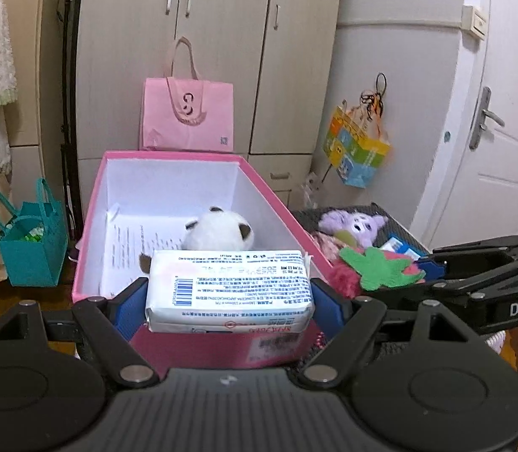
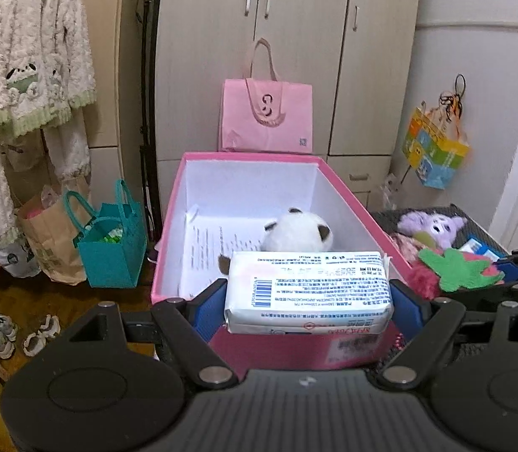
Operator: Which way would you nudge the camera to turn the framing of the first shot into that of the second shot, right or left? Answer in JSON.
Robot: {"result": "left"}
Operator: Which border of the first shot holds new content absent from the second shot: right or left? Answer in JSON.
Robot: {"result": "right"}
